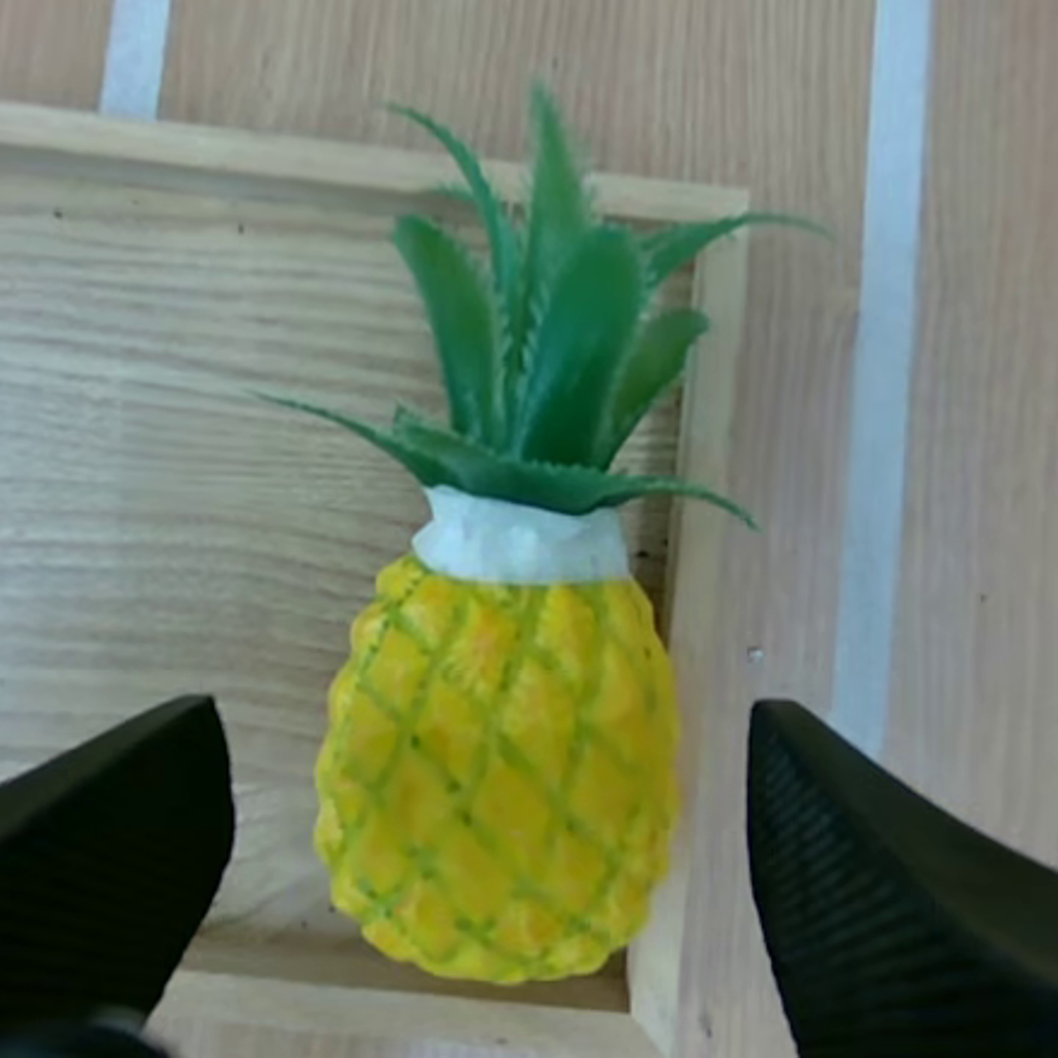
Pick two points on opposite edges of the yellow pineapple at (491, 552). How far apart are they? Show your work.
Physical span ≈ 11.5 cm
Endpoints: (391, 959), (583, 184)
Span in the image = √((583 − 391)² + (959 − 184)²) = 798 px
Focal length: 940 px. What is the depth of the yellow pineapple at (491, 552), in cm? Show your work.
Distance = focal length × physical span / span in the image = 940 × 11.5 / 798 = 13.5 cm
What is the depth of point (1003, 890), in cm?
6.8
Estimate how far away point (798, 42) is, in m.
0.201
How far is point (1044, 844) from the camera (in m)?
0.194
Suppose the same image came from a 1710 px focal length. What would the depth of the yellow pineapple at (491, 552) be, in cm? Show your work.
Distance = focal length × physical span / span in the image = 1710 × 11.5 / 798 = 24.6 cm
